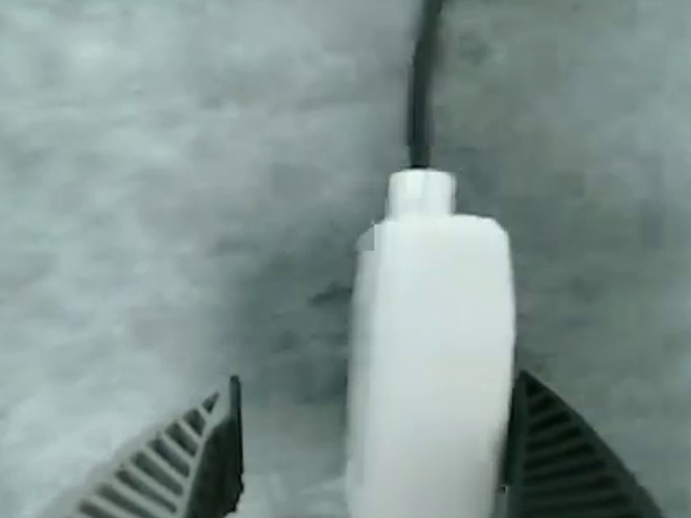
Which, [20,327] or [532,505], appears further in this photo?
[20,327]

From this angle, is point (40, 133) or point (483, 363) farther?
point (40, 133)

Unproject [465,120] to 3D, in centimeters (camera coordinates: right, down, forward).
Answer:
(2.2, -2.5, 13.6)

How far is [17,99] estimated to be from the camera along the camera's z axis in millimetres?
133

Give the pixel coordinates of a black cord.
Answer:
[429, 28]

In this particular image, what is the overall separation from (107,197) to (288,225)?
3.3cm

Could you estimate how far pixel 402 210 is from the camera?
0.118 m

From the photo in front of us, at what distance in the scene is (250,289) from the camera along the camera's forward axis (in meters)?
0.135

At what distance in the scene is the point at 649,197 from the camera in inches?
5.44

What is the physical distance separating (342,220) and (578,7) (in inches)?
2.24

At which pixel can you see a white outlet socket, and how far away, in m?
(432, 359), 0.112 m

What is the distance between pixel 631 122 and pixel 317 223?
0.196ft

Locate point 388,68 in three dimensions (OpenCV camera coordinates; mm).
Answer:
(8, -34, 135)

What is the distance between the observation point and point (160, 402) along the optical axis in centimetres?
13.5

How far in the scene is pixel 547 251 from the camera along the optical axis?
0.138m

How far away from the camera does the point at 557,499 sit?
0.314 ft

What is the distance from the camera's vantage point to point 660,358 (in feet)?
0.456

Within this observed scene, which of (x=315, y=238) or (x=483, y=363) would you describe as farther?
(x=315, y=238)

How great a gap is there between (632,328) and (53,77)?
4.52 inches
